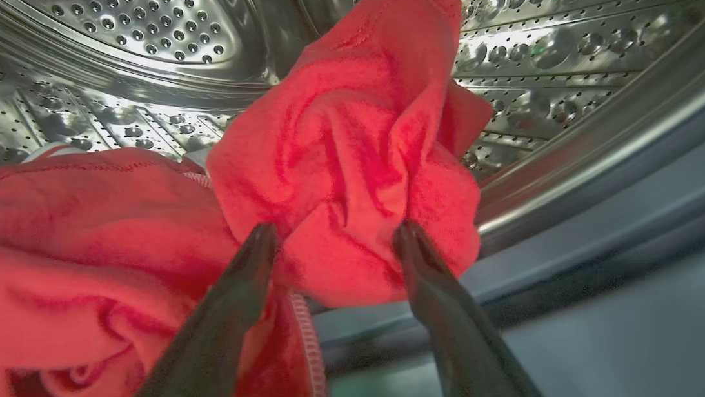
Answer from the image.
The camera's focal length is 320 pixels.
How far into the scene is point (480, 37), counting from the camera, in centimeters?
About 34.0 centimeters.

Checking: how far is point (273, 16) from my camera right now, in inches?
About 13.5 inches.

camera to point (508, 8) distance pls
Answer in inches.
About 11.9 inches.

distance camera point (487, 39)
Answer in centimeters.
About 33.1 centimeters.

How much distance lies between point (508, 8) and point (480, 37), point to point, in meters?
About 0.040 meters.

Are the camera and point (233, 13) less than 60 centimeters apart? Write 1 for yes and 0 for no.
1

